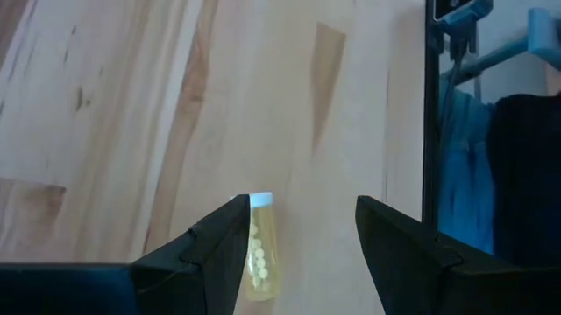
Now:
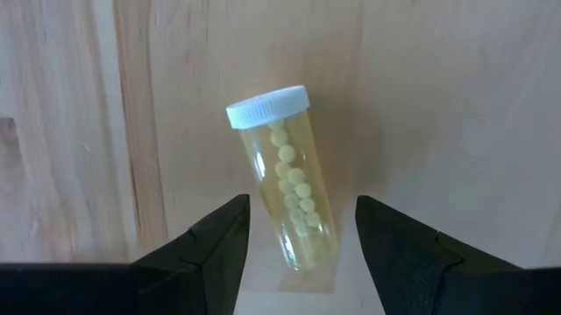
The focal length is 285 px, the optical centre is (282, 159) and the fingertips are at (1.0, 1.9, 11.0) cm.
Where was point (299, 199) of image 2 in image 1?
[256, 259]
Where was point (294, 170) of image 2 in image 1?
[255, 240]
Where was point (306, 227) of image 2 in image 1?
[259, 277]
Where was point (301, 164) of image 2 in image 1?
[261, 236]
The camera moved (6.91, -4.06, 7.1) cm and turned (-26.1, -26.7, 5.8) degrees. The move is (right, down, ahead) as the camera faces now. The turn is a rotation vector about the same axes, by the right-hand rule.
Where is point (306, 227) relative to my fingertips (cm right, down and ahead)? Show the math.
Same point in image 1: (259, 277)
Lens distortion: small
Corrected for the turn = (259, 277) rotated by (26.1, 26.7, -5.8) degrees = (402, 137)
Parallax in x = 402 - 306 = 96 px
Pixels from centre = 402 - 282 = 120 px
Depth = (focal length * move right - pixels from centre * move ahead) / parallax = (285 * 6.91 - 120 * 7.1) / 96 = (1969.35 - 852) / 96 = 1117.35 / 96 = 11.6 cm
Right of the camera = (x - centre x) * depth / focal length = (306 - 282) * 11.6 / 285 = 1.0 cm
Down from the camera = (y - centre y) * depth / focal length = (227 - 159) * 11.6 / 285 = 2.8 cm
Offset = (right, down, depth) - fingertips = (1.0, 2.8, 11.6) - (1.0, 1.9, 11.0) = (0.0, 0.9, 0.6) cm
Between the fingers? maybe
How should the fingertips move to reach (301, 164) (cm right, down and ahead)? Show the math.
Same point in image 1: (261, 236)
Lens distortion: small
Corrected for the turn = (261, 236) rotated by (26.1, 26.7, -5.8) degrees = (403, 97)
Parallax in x = 403 - 301 = 102 px
Pixels from centre = 403 - 282 = 121 px
Depth = (focal length * move right - pixels from centre * move ahead) / parallax = (285 * 6.91 - 121 * 7.1) / 102 = (1969.35 - 859.1) / 102 = 1110.25 / 102 = 10.9 cm
Right of the camera = (x - centre x) * depth / focal length = (301 - 282) * 10.9 / 285 = 0.7 cm
Down from the camera = (y - centre y) * depth / focal length = (164 - 159) * 10.9 / 285 = 0.2 cm
Offset = (right, down, depth) - fingertips = (0.7, 0.2, 10.9) - (1.0, 1.9, 11.0) = (-0.3, -1.7, -0.1) cm
Between the fingers? maybe
